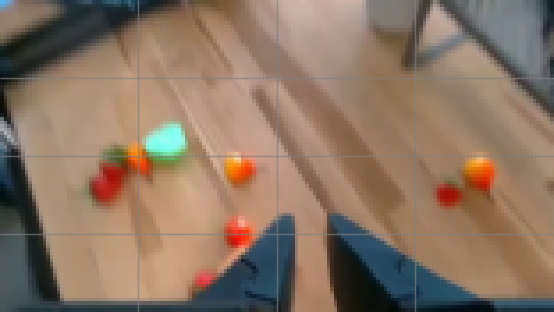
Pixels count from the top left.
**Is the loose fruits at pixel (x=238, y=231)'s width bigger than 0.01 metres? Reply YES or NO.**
YES

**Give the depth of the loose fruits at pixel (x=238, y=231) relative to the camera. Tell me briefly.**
In this image, the depth of the loose fruits at pixel (x=238, y=231) is roughly 0.379 metres.

